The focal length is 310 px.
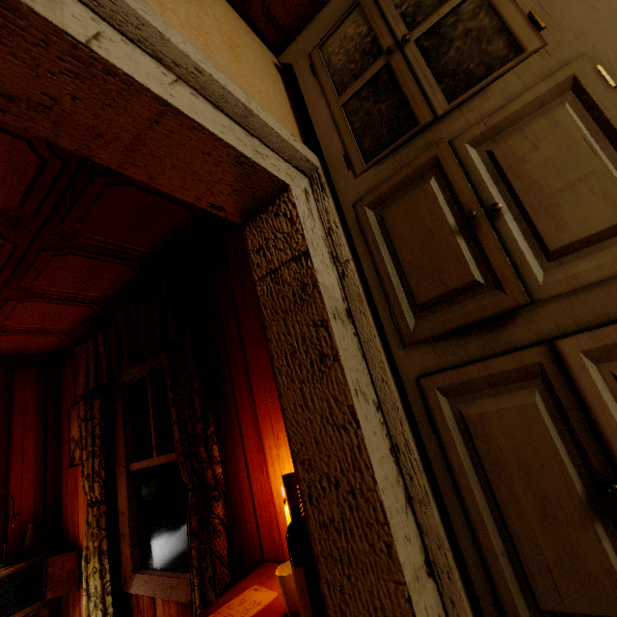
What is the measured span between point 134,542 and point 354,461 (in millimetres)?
2706

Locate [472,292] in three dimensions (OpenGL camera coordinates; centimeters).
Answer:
(40, 4, -74)

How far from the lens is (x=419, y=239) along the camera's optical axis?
0.82 meters

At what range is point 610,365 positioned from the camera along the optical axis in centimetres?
60

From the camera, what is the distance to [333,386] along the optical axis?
755mm

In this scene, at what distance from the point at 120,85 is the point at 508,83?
874 millimetres

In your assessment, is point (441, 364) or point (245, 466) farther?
point (245, 466)

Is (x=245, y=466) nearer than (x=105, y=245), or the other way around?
(x=245, y=466)

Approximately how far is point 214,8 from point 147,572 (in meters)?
3.31

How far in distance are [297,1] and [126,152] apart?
1.01 meters

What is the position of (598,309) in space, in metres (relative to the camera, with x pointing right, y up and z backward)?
(0.58, 0.00, -0.62)

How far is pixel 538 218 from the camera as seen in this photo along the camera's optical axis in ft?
2.26

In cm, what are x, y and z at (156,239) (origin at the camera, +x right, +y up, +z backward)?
(-111, 50, -225)

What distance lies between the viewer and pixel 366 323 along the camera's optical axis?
88 cm

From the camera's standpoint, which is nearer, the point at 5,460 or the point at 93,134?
the point at 93,134

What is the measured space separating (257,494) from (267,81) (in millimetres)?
1968

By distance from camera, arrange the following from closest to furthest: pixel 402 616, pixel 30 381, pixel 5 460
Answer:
pixel 402 616 < pixel 5 460 < pixel 30 381

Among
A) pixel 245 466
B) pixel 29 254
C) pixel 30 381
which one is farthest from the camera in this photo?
pixel 30 381

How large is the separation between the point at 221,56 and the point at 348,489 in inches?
47.5

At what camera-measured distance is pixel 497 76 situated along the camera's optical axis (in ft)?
2.54

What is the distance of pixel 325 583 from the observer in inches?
27.9

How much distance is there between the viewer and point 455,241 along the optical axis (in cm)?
76

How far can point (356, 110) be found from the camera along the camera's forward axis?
1.03 metres
